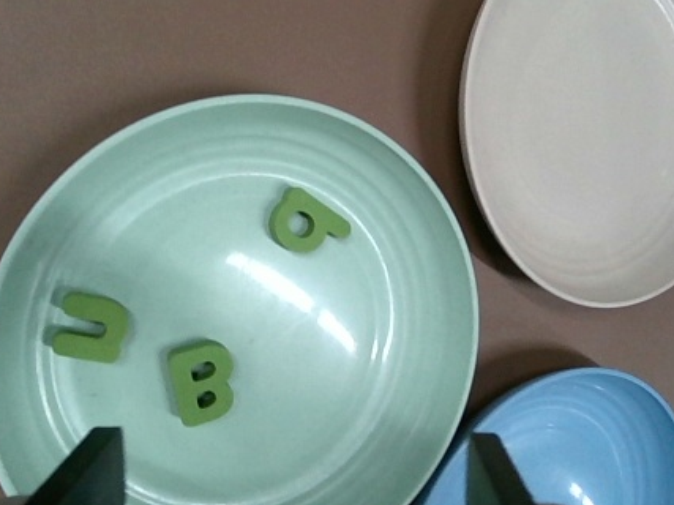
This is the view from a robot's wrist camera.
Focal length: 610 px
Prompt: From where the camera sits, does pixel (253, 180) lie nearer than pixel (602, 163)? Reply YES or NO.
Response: YES.

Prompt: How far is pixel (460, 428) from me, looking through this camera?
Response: 31.2 cm.

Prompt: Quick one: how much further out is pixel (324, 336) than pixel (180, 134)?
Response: 5.1 cm.

